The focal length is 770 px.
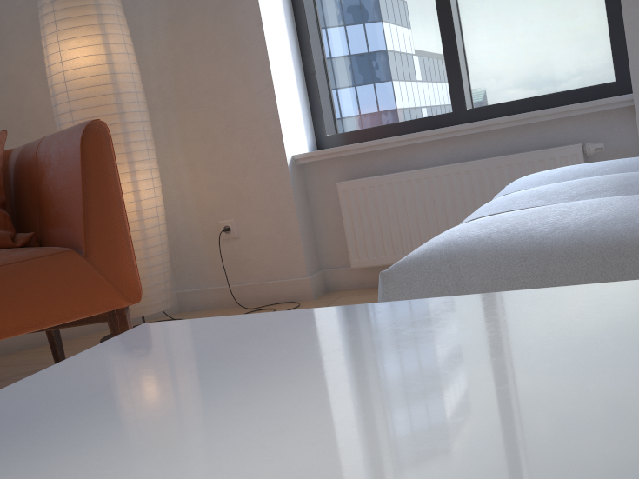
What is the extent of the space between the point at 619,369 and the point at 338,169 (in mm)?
2821

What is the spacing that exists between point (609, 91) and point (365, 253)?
112 cm

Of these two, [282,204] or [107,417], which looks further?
[282,204]

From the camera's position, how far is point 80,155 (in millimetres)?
2114

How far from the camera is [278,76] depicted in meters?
3.15

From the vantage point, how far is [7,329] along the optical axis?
199 cm

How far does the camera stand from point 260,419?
0.44 meters

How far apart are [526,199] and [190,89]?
6.75ft

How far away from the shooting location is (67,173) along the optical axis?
7.11 ft

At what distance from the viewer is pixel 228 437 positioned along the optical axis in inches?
16.4

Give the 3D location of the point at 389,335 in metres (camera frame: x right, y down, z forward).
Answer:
(0.05, 0.07, 0.58)

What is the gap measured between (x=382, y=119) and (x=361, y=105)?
0.39ft

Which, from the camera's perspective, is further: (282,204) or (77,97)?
(282,204)

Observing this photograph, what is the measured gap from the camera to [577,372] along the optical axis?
16.8 inches

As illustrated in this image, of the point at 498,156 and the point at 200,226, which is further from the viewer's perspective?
the point at 200,226

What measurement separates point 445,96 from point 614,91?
26.9 inches

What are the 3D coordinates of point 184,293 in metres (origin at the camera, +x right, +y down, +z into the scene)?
(-0.60, 0.24, 3.41)

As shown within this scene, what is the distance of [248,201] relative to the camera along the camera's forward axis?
3.23m

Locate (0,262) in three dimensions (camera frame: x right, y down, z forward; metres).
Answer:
(-0.84, 0.06, 2.01)

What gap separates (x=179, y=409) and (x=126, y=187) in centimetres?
244

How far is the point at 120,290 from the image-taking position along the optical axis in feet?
7.09

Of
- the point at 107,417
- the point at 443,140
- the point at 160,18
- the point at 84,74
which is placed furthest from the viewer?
the point at 160,18

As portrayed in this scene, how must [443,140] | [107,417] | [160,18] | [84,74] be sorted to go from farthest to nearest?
[160,18]
[443,140]
[84,74]
[107,417]
